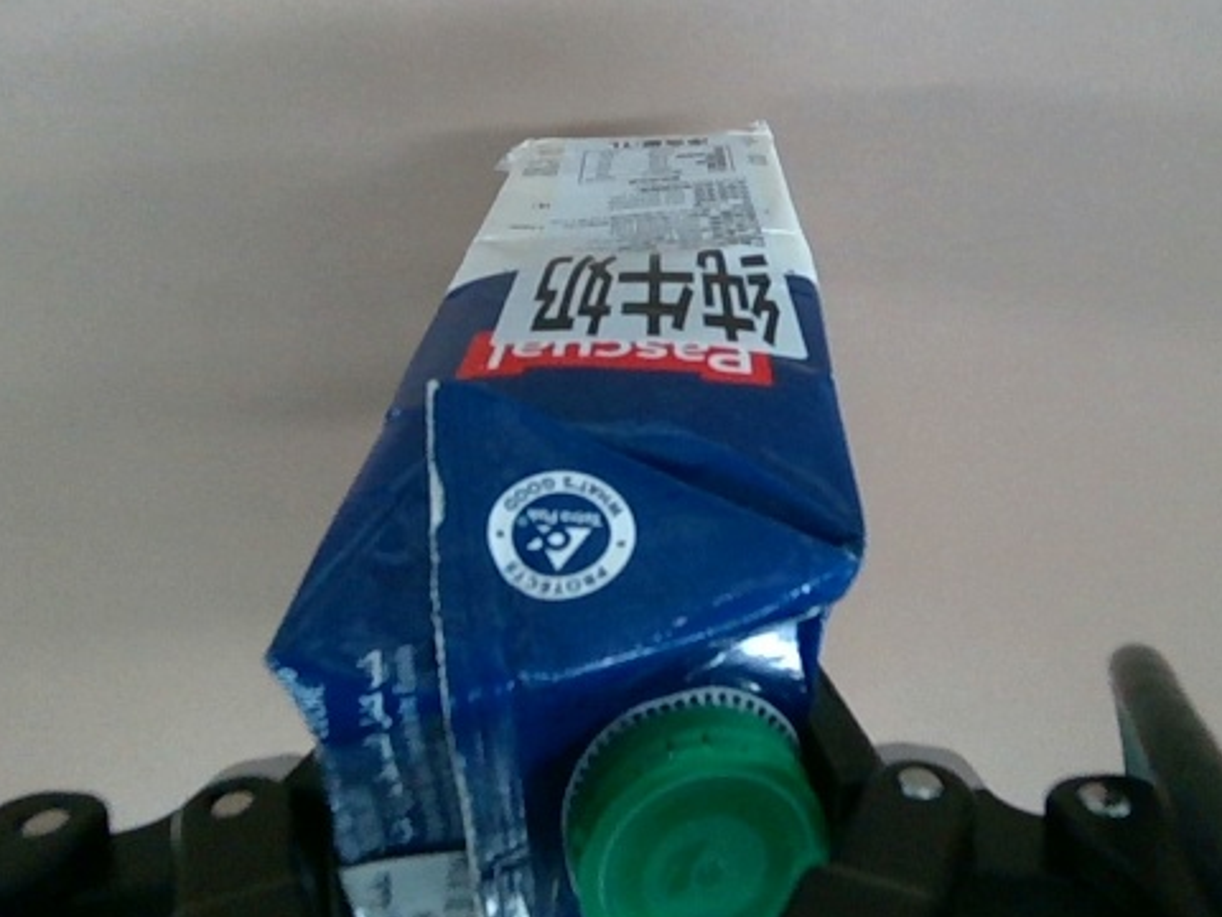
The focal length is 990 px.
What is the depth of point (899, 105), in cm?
38.6
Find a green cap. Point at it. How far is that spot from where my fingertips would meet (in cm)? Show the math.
Where the fingertips would meet: pixel (608, 683), depth ≈ 16.4 cm
Green cap: pixel (693, 811), depth ≈ 10.9 cm
Forward = object depth − fingertip depth = 10.9 − 16.4 = -5.5 cm
Right of the fingertips ≈ 1.3 cm
Down from the fingertips ≈ -0.6 cm
Distance = √(forward² + right² + down²) = √((-5.5)² + 1.3² + (-0.6)²) = 5.7 cm
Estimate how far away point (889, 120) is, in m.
0.388
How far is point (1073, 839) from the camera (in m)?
0.100
